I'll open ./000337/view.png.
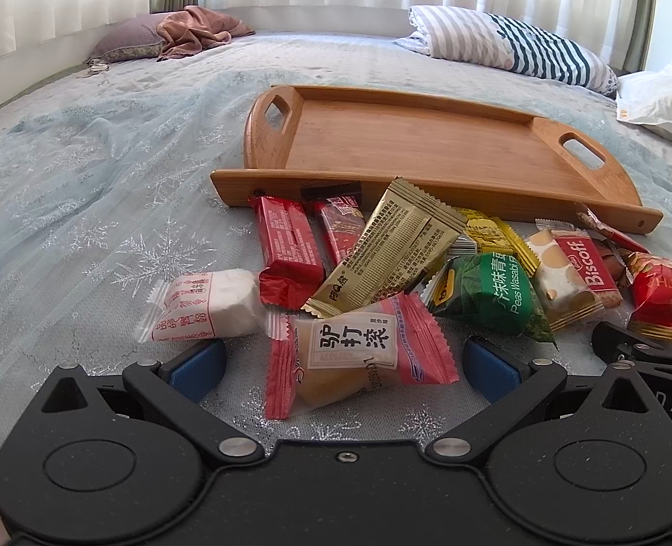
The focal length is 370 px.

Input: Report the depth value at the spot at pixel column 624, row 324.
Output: 15.8 centimeters
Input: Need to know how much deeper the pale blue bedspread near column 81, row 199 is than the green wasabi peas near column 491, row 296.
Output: 8.0 centimeters
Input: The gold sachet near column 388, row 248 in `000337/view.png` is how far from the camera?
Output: 16.2 centimeters
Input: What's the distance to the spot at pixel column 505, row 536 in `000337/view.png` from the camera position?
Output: 3.8 centimeters
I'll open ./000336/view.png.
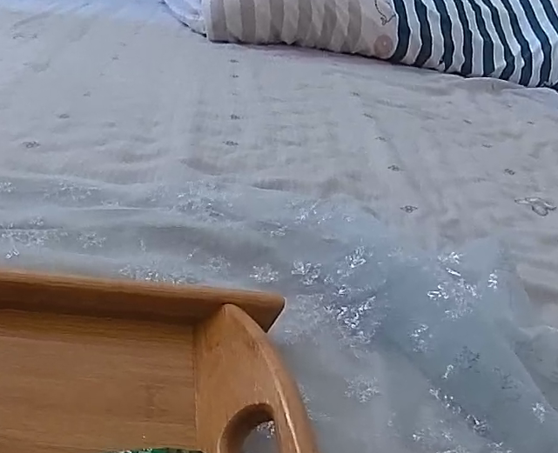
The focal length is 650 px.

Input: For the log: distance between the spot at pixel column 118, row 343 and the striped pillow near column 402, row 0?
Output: 95.6 centimeters
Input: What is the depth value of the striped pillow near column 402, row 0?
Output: 107.7 centimeters
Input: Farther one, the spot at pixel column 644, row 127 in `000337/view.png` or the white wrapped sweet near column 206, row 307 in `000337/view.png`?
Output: The spot at pixel column 644, row 127 in `000337/view.png`
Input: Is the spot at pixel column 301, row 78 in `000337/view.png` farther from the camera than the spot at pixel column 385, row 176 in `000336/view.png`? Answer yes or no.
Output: No
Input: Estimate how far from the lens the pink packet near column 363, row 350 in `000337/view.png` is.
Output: 12.5 centimeters
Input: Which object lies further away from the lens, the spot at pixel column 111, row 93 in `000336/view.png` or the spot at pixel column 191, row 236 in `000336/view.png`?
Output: The spot at pixel column 111, row 93 in `000336/view.png`
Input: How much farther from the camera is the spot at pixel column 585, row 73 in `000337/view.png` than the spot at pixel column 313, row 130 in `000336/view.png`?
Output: 35.7 centimeters
